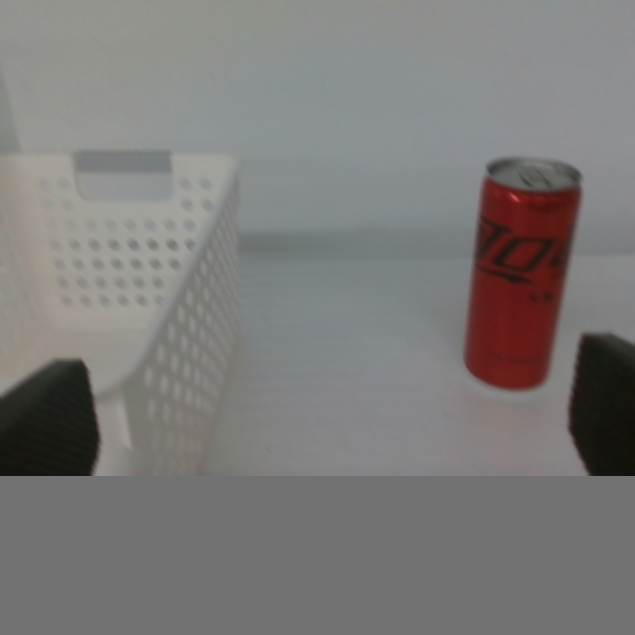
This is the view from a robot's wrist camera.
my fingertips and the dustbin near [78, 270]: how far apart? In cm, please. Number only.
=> 39.0
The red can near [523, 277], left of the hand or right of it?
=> right
